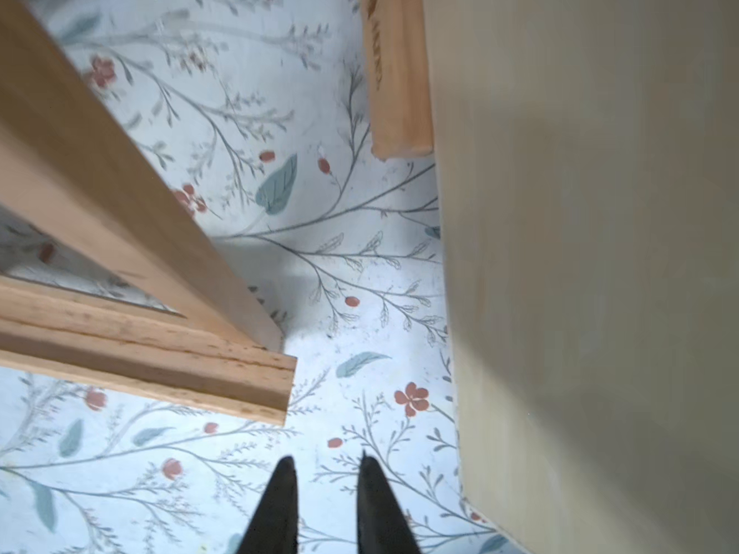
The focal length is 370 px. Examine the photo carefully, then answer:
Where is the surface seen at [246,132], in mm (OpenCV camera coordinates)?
(-67, -72, 193)

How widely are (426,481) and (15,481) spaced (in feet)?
0.780

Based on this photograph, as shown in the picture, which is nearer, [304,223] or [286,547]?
[286,547]

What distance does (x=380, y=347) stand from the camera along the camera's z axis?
0.216 metres

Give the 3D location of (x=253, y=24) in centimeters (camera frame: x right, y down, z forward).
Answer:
(-6.1, -12.3, 18.7)

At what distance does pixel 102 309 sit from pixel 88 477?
0.399 ft

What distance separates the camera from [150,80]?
183mm

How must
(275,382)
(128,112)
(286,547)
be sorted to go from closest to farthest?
(286,547) < (275,382) < (128,112)

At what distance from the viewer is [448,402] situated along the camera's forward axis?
225 mm

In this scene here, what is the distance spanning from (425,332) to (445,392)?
0.119 ft

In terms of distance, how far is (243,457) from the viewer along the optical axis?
213 millimetres

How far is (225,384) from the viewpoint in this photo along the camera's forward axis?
15.1 cm

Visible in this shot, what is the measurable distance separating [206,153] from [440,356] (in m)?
0.168

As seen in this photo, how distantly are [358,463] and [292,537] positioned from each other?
16.1 cm

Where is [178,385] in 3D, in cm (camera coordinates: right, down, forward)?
(-7.8, 4.1, 14.6)

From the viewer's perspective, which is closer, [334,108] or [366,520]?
[366,520]

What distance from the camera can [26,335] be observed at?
140mm

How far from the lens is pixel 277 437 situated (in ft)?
0.702

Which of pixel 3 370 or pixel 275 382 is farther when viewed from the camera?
pixel 3 370

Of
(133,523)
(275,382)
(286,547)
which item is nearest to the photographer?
(286,547)

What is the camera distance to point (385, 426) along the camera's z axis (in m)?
0.222

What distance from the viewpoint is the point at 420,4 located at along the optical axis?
143 mm

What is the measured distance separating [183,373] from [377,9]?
0.514 feet
